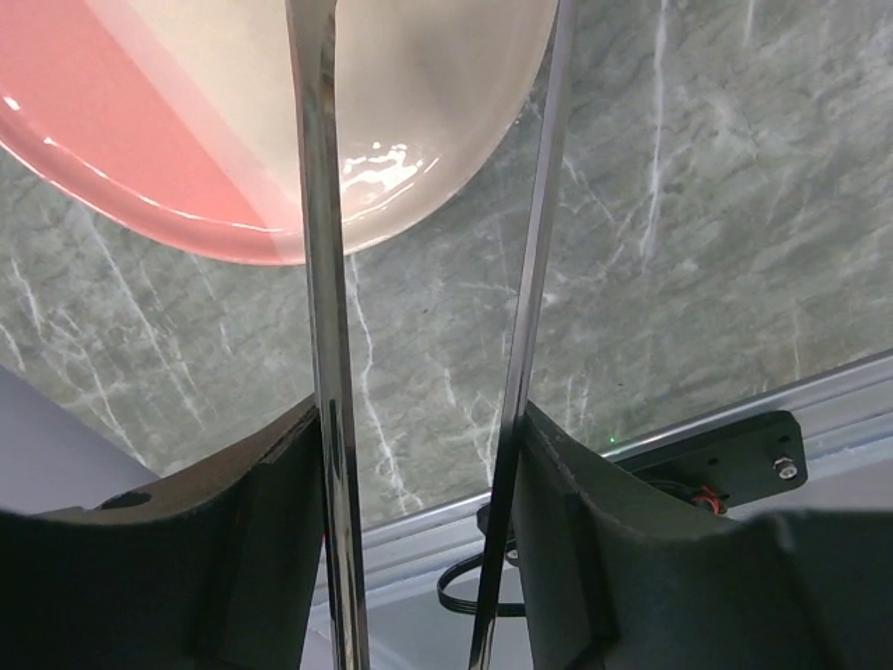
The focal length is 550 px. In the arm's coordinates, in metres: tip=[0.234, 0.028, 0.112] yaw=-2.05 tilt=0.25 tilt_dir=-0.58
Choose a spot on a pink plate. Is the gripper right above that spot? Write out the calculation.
Pink plate: pixel (149, 105)
Going straight down, the gripper lands at: (428, 232)
Gap right in the picture: about -0.097 m
Gap up in the picture: about 0.055 m
Picture right, in the arm's axes = (cos(yaw), sin(yaw)) = (cos(-2.05), sin(-2.05)) = (-0.461, -0.887)
Picture up, in the arm's axes = (-sin(yaw), cos(yaw)) = (0.887, -0.461)
Move = gap right * picture right + gap up * picture up = -0.097 * (-0.461, -0.887) + 0.055 * (0.887, -0.461) = (0.094, 0.061) m
New position = tip + move = (0.234, 0.028) + (0.094, 0.061) = (0.328, 0.089) m
Distance to move = sqrt(0.094^2 + 0.061^2) = 0.112 m
Lined up (within 0.02 m)? 0.112 >= 0.02, so no
